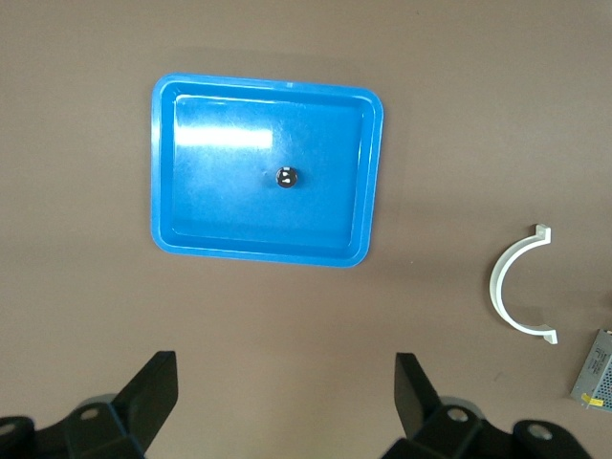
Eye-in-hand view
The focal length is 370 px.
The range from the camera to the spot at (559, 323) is 62 centimetres.
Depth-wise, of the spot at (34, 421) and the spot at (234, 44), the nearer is the spot at (234, 44).
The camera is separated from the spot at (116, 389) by 64 centimetres.
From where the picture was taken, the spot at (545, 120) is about 56 centimetres away.
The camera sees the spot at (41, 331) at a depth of 62 centimetres.
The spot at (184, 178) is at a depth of 57 centimetres.
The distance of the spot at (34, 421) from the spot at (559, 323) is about 93 centimetres.
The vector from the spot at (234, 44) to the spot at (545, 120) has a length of 48 centimetres.
